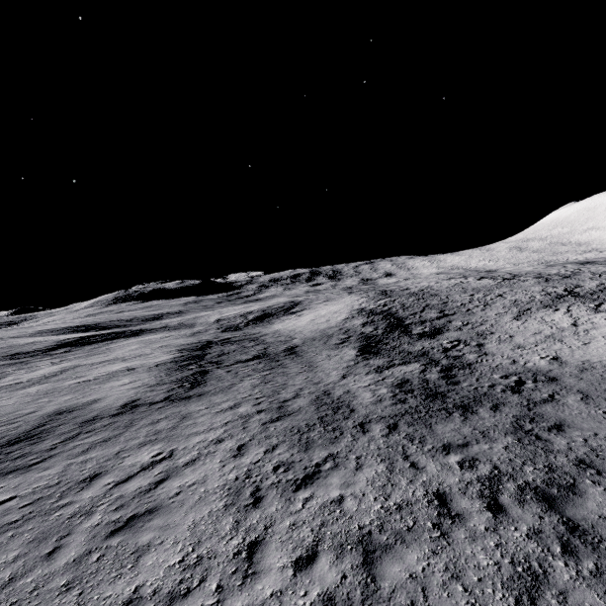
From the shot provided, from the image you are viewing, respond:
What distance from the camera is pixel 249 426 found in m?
11.4

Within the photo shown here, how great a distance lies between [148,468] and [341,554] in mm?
6289

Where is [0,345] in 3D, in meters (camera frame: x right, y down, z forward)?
(-36.63, 5.30, 37.84)

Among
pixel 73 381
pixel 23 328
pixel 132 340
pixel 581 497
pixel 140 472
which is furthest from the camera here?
pixel 23 328

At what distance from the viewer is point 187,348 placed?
27.4 metres

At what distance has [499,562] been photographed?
17.4 ft

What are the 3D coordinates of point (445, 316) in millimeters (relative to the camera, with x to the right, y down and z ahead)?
(13633, 1447, 30430)

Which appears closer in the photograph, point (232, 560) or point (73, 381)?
point (232, 560)

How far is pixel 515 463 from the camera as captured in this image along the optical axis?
806cm

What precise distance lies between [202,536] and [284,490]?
2.03m

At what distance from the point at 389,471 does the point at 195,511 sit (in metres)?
4.81

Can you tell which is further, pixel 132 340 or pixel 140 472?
pixel 132 340

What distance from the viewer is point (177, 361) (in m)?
22.8

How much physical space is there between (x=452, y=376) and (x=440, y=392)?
9.41 feet

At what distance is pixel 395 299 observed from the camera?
43245mm

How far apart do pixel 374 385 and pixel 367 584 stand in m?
10.5

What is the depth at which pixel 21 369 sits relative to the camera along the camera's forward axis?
25375 millimetres

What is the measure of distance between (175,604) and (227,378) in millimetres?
13294

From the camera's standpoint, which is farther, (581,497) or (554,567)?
(581,497)

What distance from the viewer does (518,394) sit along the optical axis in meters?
12.8

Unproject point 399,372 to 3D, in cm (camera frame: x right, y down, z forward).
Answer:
(529, 385, 1727)

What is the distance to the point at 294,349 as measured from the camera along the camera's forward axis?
80.8 ft

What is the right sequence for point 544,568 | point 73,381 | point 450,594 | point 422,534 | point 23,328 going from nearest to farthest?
1. point 450,594
2. point 544,568
3. point 422,534
4. point 73,381
5. point 23,328
